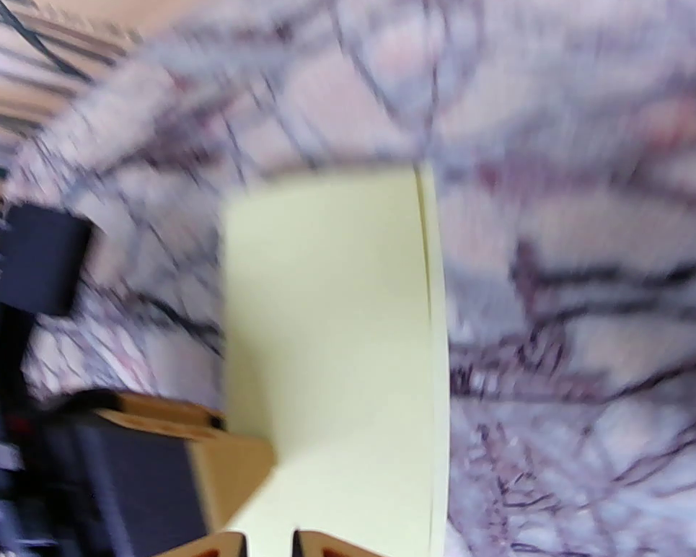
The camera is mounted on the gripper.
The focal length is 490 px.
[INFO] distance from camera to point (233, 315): 0.223 m.
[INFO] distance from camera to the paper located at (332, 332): 0.191 m.
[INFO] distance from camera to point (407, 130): 0.184 m.
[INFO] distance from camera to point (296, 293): 0.204 m.
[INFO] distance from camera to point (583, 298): 0.138 m.
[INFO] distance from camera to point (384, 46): 0.195 m.
